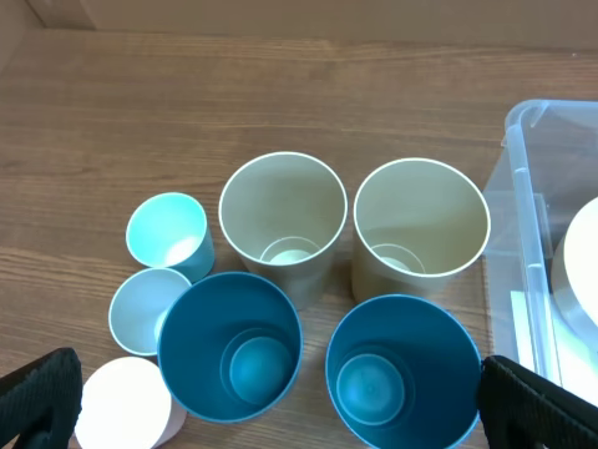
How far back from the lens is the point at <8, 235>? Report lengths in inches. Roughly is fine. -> About 19 in.
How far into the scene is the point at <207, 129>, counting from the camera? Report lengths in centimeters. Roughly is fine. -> About 53 cm.
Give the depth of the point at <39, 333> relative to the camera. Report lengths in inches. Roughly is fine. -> About 17 in.
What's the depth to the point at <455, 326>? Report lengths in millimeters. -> About 248 mm.
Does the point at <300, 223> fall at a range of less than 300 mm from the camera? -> No.
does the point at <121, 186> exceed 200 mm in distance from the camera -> Yes.
